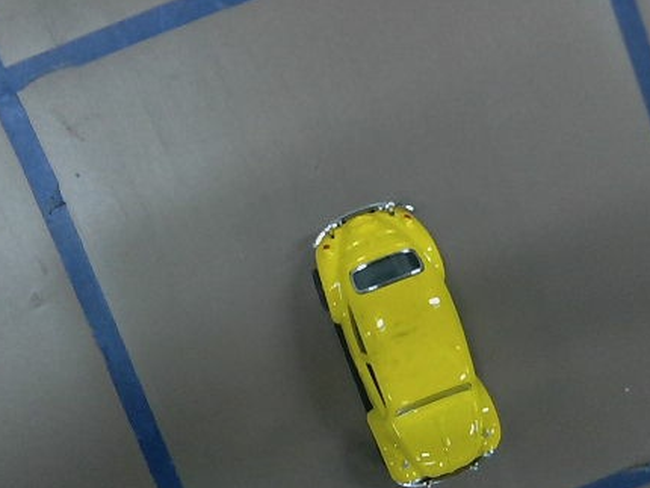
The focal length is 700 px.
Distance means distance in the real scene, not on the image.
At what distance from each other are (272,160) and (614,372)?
16.6cm

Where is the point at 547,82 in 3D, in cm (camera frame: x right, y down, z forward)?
(8.8, -6.4, 28.3)

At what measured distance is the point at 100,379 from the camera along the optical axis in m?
0.275

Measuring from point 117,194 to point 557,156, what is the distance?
0.574ft

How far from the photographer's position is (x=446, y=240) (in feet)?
0.932

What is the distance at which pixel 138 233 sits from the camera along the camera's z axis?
0.274m

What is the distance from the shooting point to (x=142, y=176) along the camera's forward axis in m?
0.273

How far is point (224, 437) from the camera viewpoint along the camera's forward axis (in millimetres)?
280

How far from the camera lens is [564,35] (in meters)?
0.283

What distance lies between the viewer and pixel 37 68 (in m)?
0.268

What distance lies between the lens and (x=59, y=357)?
0.274 meters

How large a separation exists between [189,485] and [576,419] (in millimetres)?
163

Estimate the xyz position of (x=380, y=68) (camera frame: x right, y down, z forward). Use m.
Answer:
(0.021, -0.068, 0.278)

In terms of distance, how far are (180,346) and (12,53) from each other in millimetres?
129

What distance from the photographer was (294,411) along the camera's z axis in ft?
0.927

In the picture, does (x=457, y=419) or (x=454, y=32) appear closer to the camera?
(x=457, y=419)

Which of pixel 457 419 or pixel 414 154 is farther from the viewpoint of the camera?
pixel 414 154

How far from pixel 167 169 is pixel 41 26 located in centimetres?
7.1

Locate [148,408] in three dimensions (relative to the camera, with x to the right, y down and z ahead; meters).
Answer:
(-0.071, 0.067, 0.277)

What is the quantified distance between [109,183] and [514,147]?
160 millimetres
